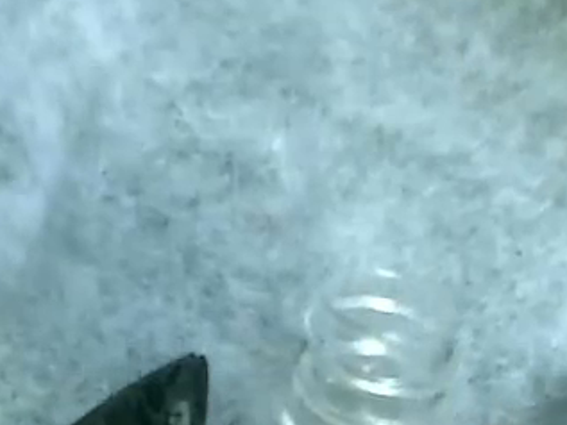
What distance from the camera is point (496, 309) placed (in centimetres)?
11.5

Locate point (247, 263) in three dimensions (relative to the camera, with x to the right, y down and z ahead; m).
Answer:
(-0.005, 0.007, 0.114)

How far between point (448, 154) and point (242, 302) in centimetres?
3.6

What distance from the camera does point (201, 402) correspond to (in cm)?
11.5

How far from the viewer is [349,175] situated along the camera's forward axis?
0.108m

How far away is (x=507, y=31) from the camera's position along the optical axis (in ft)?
0.330

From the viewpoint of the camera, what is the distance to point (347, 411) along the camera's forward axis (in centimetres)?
11.4

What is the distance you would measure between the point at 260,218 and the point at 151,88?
0.075ft

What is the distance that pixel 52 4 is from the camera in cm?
10.0

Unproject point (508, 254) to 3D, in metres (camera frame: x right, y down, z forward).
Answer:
(0.031, 0.006, 0.112)

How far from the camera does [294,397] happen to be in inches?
4.54

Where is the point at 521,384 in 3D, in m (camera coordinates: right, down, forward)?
(0.035, 0.026, 0.120)

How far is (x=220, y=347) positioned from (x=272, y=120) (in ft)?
0.117

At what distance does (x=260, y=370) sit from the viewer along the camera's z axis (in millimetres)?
117

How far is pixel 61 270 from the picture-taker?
11.4cm

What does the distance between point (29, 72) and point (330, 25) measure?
39 mm

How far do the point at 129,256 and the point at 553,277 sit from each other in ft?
0.195

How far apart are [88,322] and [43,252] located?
1.2 centimetres
